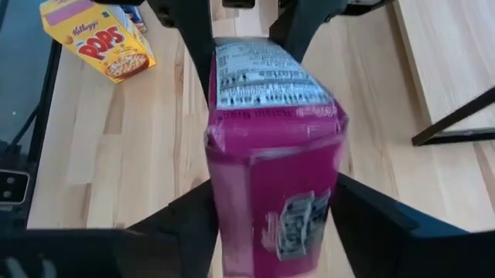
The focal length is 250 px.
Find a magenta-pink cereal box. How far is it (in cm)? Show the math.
Position in the image: (277, 120)
Opposite edges: (206, 154), (338, 164)
Apparent size = sqrt((338 - 206)^2 + (164 - 154)^2) = 132 px
True size: about 3.6 cm
Depth = focal length * true size / apparent size = 250 * 3.6 / 132 = 6.8 cm
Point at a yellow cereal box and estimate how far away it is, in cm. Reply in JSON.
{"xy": [91, 27], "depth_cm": 29.7}
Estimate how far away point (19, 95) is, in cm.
41.9
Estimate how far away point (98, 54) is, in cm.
33.1
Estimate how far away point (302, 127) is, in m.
0.06
